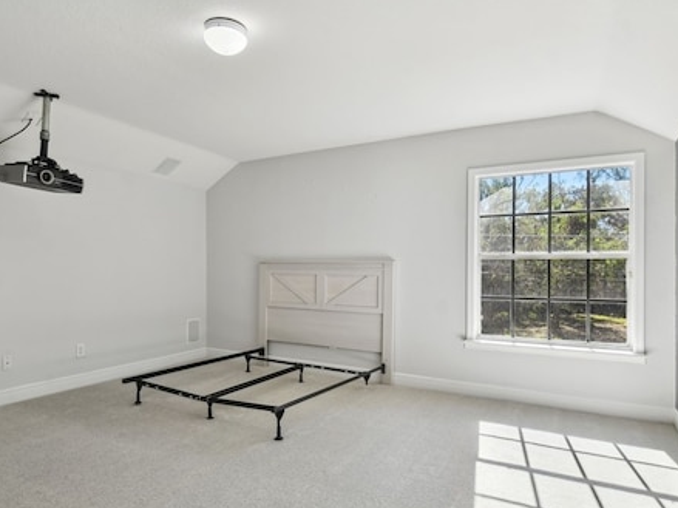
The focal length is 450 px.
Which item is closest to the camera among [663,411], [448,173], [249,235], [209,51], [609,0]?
[609,0]

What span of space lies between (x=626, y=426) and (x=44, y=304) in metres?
5.07

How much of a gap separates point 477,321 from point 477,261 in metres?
0.57

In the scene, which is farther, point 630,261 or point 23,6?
point 630,261

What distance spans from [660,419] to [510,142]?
8.41 feet

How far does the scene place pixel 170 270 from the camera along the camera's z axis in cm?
543

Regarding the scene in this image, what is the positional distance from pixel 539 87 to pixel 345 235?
235 cm

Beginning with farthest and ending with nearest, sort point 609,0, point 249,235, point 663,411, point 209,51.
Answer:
1. point 249,235
2. point 663,411
3. point 209,51
4. point 609,0

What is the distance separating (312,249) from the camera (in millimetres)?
5149

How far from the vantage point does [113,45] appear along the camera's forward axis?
2724mm

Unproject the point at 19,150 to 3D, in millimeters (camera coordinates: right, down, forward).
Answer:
(-2851, -916, 3974)

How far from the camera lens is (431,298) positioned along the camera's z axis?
443cm

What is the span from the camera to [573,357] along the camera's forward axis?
12.5ft

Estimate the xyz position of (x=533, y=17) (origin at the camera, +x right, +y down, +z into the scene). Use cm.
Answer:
(100, -121, 240)

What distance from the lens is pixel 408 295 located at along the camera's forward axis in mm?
4545

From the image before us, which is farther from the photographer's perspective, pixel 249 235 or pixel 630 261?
pixel 249 235

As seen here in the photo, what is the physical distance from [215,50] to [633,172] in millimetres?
3306

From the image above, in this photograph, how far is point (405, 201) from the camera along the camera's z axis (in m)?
4.61

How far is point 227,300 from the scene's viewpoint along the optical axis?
5732 mm

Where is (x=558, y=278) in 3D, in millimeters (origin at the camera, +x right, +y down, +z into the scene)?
(1914, 223, 3980)

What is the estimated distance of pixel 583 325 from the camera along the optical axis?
12.7ft

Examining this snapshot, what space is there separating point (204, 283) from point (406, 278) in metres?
2.81
